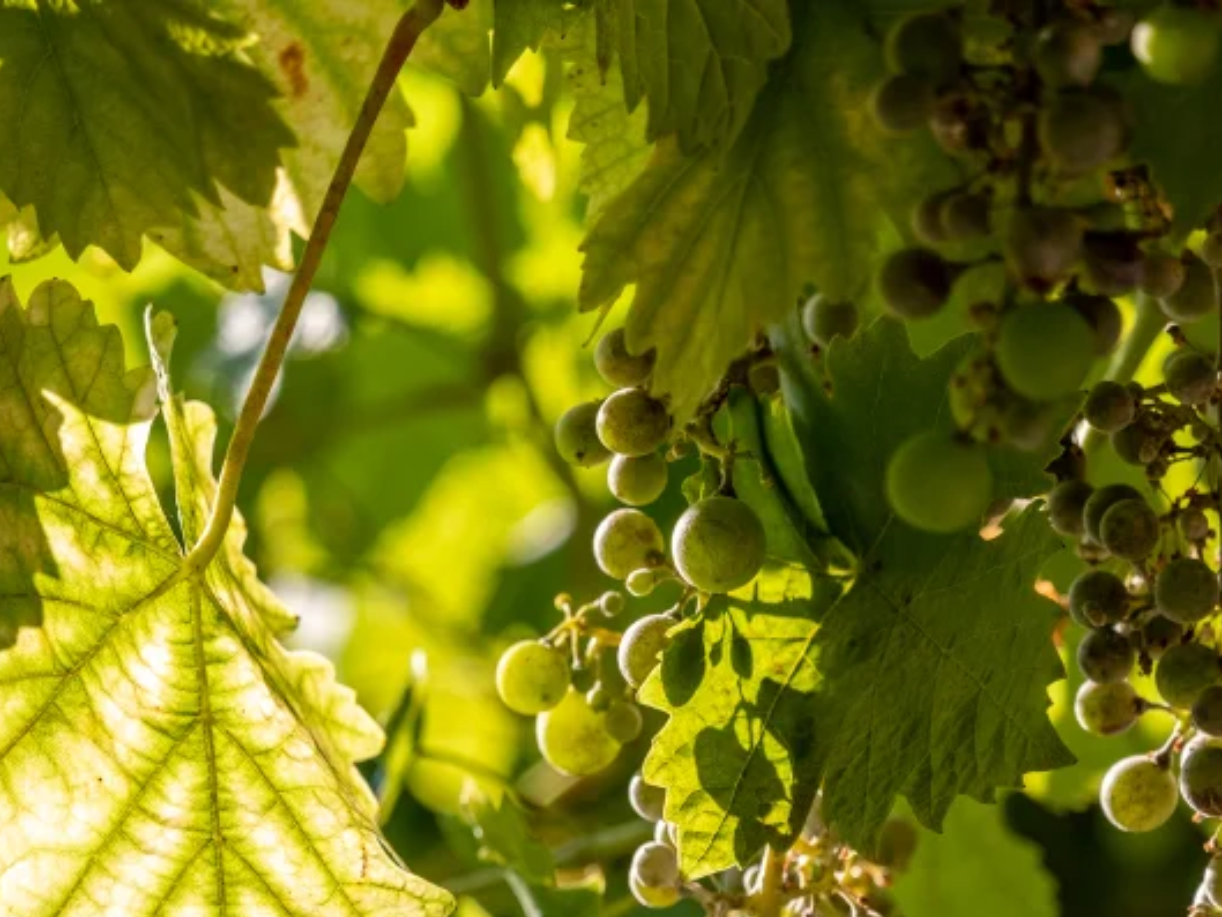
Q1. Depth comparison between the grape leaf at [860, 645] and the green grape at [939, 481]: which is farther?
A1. The grape leaf

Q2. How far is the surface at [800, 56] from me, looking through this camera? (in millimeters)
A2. About 460 millimeters

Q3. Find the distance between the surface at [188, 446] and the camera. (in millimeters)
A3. About 542 millimeters

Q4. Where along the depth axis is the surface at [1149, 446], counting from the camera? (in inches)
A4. About 19.1 inches

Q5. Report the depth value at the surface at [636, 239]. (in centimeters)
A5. About 47.0 centimeters

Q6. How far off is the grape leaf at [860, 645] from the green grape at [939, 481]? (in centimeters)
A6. About 8.4 centimeters

